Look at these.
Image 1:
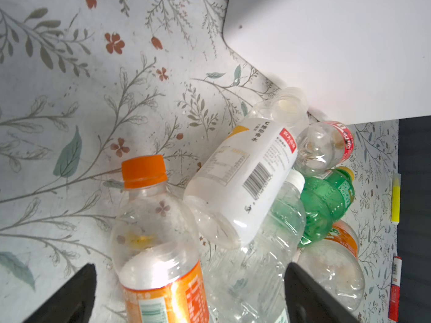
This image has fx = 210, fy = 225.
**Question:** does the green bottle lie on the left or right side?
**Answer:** Right

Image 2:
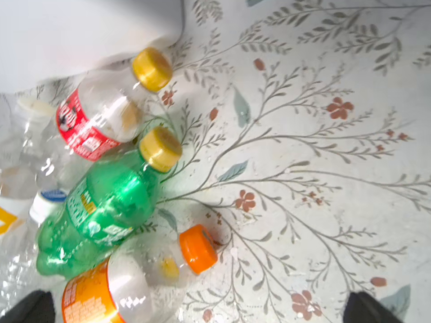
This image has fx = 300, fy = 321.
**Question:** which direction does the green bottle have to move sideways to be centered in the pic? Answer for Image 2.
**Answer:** Right

